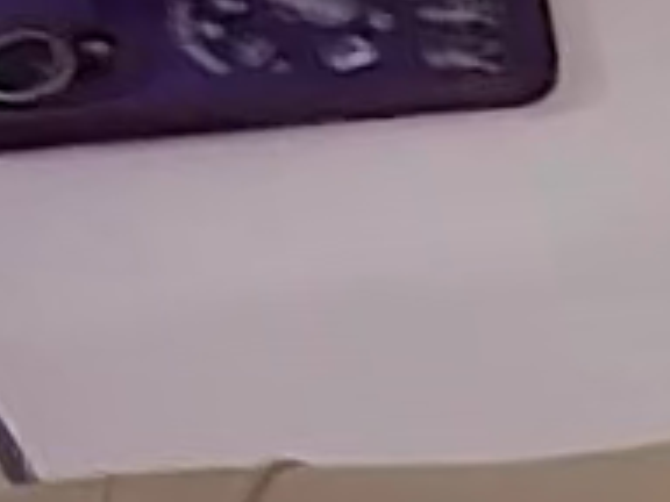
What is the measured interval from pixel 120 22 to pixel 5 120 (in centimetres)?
4.5

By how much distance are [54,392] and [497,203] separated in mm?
121

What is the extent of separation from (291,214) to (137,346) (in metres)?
0.05

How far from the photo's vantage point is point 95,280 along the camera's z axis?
0.51 meters

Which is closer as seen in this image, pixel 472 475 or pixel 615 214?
pixel 472 475

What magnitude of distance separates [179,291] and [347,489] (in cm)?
14.1

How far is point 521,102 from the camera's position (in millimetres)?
540

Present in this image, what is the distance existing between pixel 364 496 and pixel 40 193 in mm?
184

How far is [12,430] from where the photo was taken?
50.5cm

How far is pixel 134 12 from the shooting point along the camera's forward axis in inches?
22.28

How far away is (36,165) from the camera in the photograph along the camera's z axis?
542 mm

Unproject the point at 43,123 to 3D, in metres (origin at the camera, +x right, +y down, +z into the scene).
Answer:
(-0.077, -0.034, 0.542)

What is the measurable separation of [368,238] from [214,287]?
4.1 centimetres

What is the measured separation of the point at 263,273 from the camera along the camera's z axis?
515 mm

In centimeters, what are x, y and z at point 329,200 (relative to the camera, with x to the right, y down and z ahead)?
(-0.1, -1.3, 52.2)

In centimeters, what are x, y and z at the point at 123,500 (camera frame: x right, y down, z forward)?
(-4.1, 4.8, 39.4)

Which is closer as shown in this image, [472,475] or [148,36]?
[472,475]

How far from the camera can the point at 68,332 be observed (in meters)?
0.51

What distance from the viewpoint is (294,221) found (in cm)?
52.0

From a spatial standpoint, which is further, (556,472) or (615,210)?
(615,210)

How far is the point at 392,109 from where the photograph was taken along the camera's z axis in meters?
0.54
